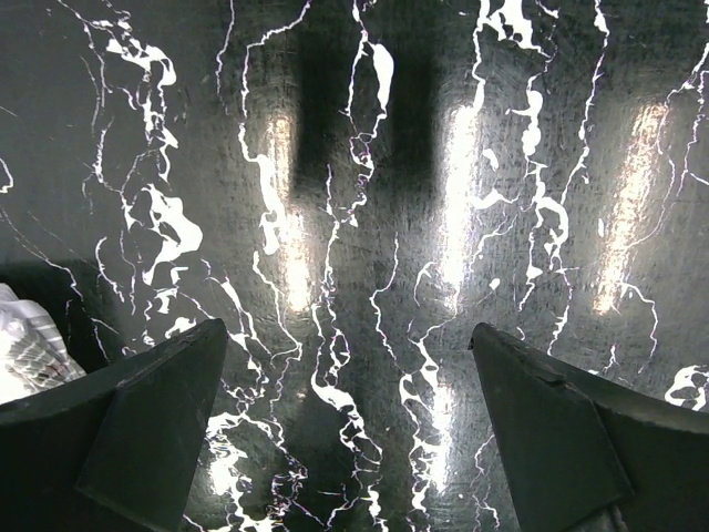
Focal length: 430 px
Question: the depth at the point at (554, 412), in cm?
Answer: I'd estimate 9.0 centimetres.

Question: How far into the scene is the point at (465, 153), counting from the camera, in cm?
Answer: 20.5 centimetres.

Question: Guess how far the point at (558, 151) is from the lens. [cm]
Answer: 20.3 centimetres from the camera.

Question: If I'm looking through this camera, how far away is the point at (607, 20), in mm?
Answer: It's about 179 millimetres away.

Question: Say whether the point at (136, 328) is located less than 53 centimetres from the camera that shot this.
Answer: yep

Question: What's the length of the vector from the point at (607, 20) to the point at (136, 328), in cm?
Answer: Roughly 28.6 centimetres.

